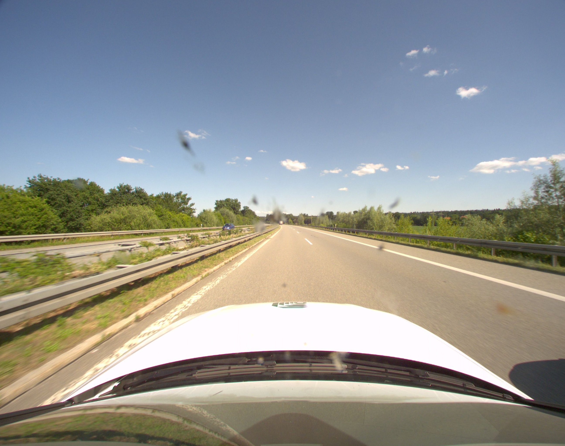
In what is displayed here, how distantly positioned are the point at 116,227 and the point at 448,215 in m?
36.9

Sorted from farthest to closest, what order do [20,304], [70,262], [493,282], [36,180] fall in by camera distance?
1. [36,180]
2. [493,282]
3. [70,262]
4. [20,304]

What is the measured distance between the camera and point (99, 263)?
421 cm

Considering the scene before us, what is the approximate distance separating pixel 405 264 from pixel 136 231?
2502cm

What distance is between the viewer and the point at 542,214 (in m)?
12.0

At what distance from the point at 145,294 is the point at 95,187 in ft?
205

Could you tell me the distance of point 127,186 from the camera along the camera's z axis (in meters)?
44.5

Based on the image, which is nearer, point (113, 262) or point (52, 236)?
point (113, 262)

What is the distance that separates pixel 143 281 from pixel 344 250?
9.15 meters

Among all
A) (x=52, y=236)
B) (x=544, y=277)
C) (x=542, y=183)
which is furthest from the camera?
(x=52, y=236)

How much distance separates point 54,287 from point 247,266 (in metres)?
4.97

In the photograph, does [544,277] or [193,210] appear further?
[193,210]

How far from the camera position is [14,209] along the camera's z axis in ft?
48.5

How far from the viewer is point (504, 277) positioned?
18.4ft

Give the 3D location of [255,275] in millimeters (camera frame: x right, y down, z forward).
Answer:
(-905, 1561, 6230)

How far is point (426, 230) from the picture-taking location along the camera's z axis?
2289 centimetres

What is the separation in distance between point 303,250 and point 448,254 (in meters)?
6.75

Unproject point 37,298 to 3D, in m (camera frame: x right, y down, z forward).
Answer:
(-2.92, 0.89, 2.48)

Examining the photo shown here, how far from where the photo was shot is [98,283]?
11.1ft

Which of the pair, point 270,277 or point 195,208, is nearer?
point 270,277

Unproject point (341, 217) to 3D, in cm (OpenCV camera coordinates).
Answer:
(1480, -124, 5671)

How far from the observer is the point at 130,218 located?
27.1 m

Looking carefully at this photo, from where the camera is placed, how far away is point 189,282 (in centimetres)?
537
